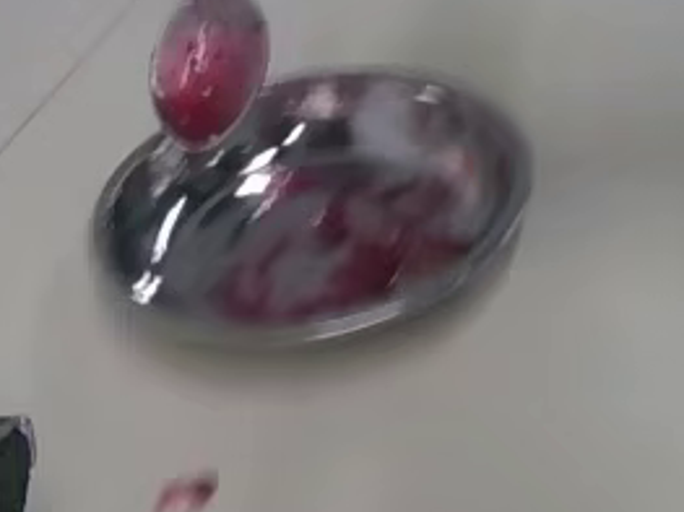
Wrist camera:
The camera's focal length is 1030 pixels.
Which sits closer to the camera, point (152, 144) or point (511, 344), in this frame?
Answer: Point (511, 344) is closer.
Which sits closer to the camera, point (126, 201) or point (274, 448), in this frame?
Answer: Pretty sure it's point (274, 448).
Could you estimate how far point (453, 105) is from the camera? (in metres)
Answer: That's 0.351 meters.
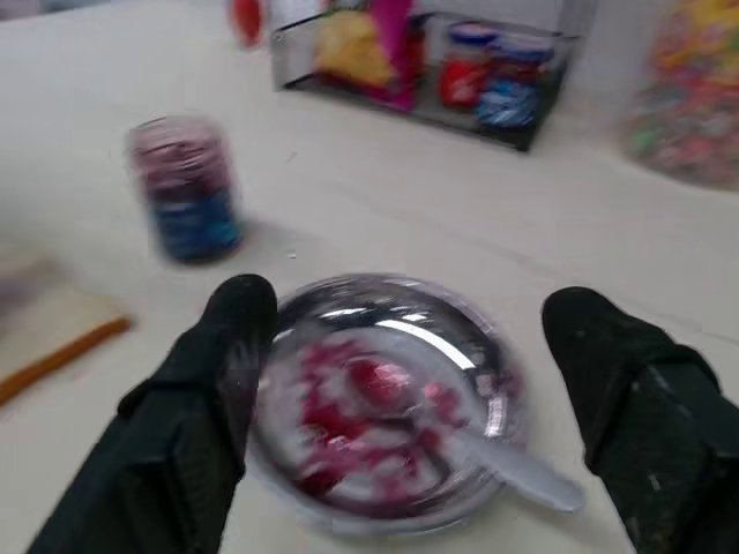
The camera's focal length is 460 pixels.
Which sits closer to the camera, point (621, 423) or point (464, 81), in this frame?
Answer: Point (621, 423) is closer.
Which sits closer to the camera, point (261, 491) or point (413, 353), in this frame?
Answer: Pretty sure it's point (261, 491).
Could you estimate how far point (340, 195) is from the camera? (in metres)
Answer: That's 0.380 meters.
